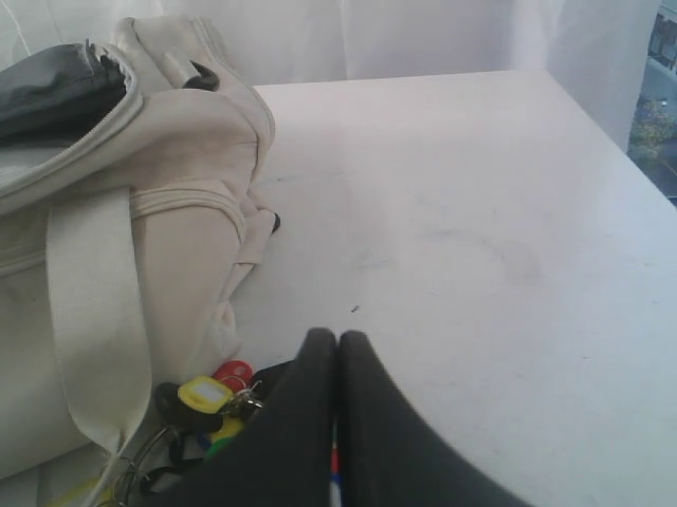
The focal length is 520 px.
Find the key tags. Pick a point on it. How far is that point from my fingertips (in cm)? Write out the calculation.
Where the fingertips would meet: at (334, 368), depth ≈ 12.0 cm
Key tags: at (206, 394), depth ≈ 26.8 cm
Ahead = object depth − fingertip depth = 26.8 − 12.0 = 14.8 cm
Right of the fingertips ≈ -6.6 cm
Down from the fingertips ≈ 5.2 cm
Straight-line distance = √(ahead² + right² + down²) = √(14.8² + (-6.6)² + 5.2²) = 17.0 cm
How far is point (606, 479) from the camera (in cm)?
25.3
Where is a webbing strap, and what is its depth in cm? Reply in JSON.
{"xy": [101, 286], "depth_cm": 24.8}
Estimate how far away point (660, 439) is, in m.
0.27
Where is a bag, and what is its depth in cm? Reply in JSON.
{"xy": [181, 190], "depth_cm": 27.5}
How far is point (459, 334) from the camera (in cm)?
33.4
